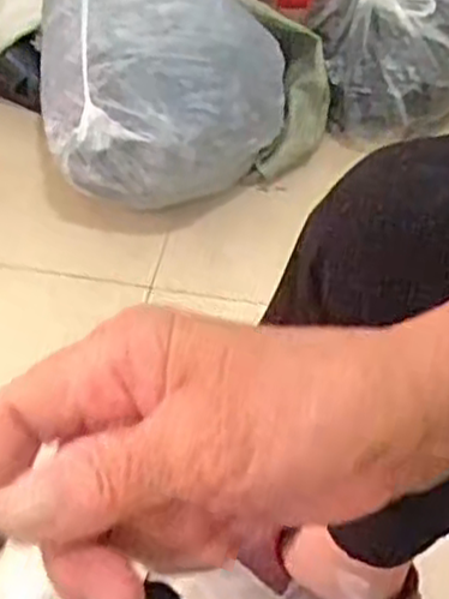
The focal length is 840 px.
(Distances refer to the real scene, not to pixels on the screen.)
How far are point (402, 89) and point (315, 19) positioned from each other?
5.78 inches

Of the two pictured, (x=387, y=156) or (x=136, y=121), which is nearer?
(x=387, y=156)

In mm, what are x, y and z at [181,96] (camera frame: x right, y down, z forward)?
(-46, -221, 900)

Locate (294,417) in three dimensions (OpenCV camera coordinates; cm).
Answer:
(1.8, 3.0, 21.6)

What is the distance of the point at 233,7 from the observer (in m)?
0.997

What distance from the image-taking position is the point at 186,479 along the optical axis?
21.5 centimetres

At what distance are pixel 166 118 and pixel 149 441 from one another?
28.35 inches

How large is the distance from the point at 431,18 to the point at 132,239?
45.6 cm

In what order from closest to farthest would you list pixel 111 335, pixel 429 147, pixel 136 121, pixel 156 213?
pixel 111 335, pixel 429 147, pixel 136 121, pixel 156 213

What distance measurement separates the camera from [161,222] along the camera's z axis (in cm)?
97.5

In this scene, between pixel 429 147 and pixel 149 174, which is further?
pixel 149 174

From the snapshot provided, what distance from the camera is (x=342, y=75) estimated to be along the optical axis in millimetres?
1007

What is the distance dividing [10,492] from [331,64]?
894 mm

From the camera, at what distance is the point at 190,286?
102.1 cm

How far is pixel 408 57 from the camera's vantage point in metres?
1.013

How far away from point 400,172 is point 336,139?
703 millimetres

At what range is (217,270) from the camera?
1.037 m

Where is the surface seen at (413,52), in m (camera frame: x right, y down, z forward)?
(0.232, -0.303, 1.011)

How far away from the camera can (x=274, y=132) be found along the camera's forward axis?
0.989m

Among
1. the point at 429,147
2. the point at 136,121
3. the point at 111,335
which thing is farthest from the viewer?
the point at 136,121

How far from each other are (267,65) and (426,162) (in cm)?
65.0

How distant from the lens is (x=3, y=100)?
1137 mm

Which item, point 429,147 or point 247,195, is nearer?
point 429,147
